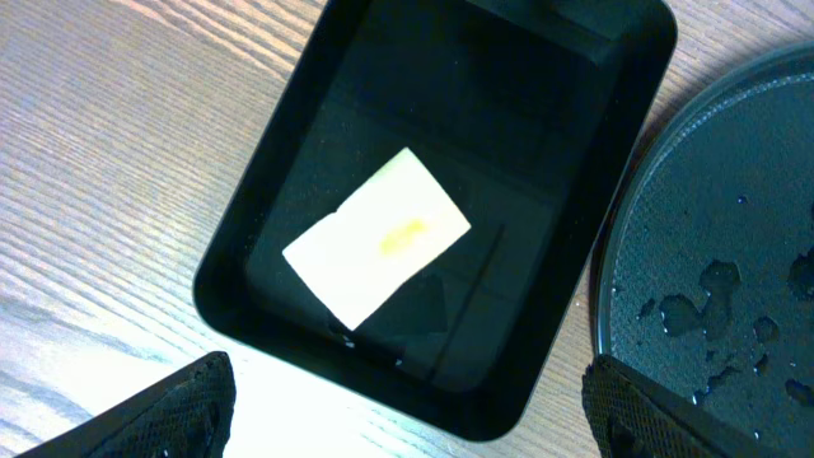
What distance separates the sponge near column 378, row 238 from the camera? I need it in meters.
Close to 0.223 meters.
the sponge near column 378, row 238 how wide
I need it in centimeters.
5.5 centimeters or so.
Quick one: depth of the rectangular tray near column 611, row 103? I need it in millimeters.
Depth: 269 millimeters.
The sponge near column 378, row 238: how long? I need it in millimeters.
Looks like 89 millimeters.
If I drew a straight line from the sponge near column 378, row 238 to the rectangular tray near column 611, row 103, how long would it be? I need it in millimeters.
~178 millimeters
